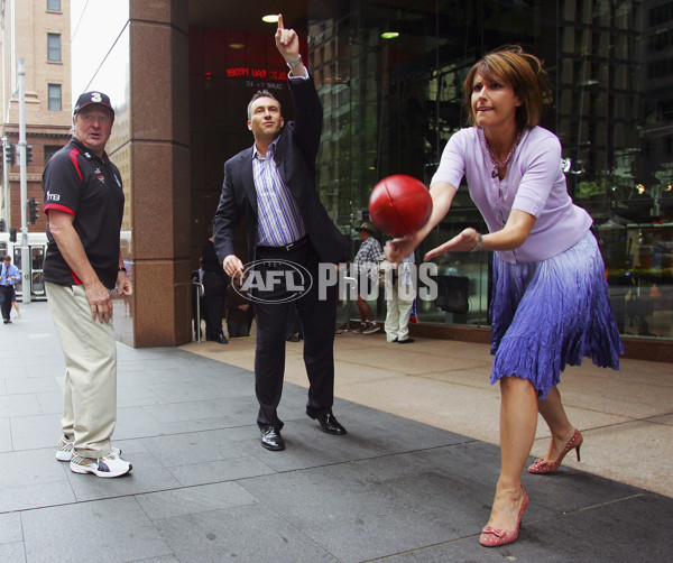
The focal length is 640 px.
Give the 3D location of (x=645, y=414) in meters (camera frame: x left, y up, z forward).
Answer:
(-2.35, -1.01, 4.88)

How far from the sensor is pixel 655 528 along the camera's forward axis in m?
2.73

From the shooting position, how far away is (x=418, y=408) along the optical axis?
518cm

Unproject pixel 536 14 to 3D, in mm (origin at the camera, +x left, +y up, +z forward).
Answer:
(-2993, 3999, 9578)

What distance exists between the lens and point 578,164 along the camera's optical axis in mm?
8945

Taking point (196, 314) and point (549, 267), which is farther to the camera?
point (196, 314)

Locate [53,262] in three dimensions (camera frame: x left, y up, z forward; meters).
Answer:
(1.57, 0.10, 3.54)

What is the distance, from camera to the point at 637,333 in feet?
26.9

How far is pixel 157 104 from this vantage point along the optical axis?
9438mm

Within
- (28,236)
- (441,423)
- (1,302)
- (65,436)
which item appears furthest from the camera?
(28,236)

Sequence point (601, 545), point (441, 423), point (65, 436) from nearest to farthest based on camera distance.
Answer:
point (601, 545)
point (65, 436)
point (441, 423)

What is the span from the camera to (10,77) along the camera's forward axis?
60.7m

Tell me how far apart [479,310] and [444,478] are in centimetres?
717

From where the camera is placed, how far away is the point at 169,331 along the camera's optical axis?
31.6ft

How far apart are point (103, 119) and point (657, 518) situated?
3.52 meters

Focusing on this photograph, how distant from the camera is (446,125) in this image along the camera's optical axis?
11047 millimetres

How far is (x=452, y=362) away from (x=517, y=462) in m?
5.15

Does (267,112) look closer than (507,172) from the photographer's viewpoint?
No

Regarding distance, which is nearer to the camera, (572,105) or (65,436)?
(65,436)

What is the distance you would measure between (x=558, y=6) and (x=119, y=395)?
7.99 meters

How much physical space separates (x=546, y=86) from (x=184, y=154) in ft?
25.8

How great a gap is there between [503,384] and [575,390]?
3.36 m

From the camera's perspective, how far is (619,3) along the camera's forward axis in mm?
8648
